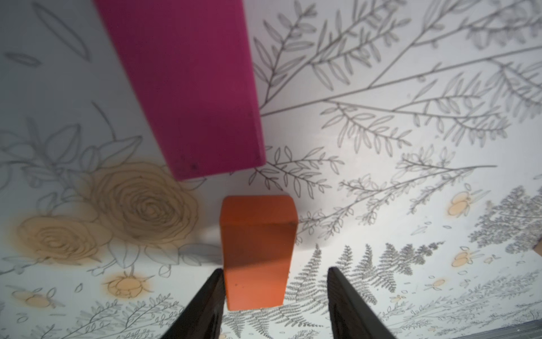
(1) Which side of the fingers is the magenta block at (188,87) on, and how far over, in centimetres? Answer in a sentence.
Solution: Seen from the wrist camera, the magenta block at (188,87) is offset from the fingertips by 2.1 cm left.
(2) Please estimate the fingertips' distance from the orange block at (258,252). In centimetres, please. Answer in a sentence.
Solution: The distance separating the orange block at (258,252) from the fingertips is 2.3 cm.
